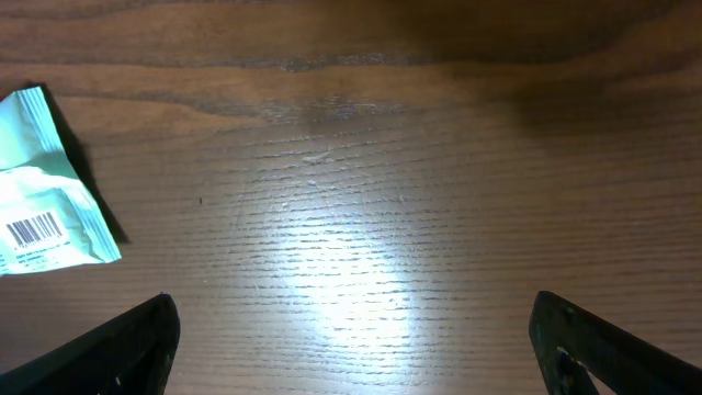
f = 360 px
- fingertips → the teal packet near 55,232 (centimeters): 16
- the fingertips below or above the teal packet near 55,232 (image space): below
